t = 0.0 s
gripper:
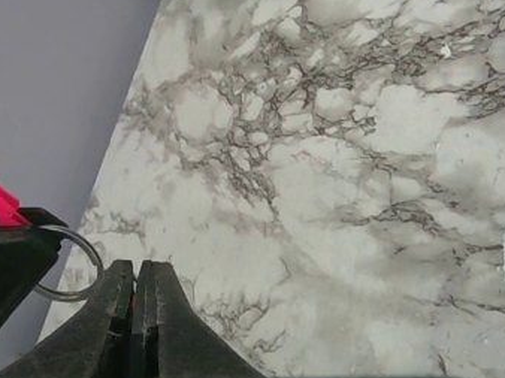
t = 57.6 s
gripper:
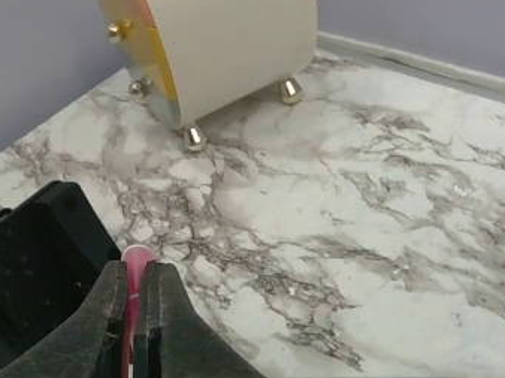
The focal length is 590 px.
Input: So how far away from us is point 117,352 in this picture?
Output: roughly 9.0 cm
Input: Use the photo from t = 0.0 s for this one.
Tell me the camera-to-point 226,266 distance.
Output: roughly 43.7 cm
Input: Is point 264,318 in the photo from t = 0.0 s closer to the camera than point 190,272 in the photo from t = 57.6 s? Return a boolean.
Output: true
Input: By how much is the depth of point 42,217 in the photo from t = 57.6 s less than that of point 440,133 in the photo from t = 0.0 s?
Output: 6.8 cm
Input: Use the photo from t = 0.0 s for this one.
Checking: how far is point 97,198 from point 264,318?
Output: roughly 36.4 cm
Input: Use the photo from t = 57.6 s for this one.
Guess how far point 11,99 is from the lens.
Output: roughly 78.4 cm
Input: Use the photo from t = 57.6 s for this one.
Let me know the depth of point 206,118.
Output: roughly 71.3 cm
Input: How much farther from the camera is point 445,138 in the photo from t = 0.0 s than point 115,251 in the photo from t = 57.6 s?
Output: 4.6 cm
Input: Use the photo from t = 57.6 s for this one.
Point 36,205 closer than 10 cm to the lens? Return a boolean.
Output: false
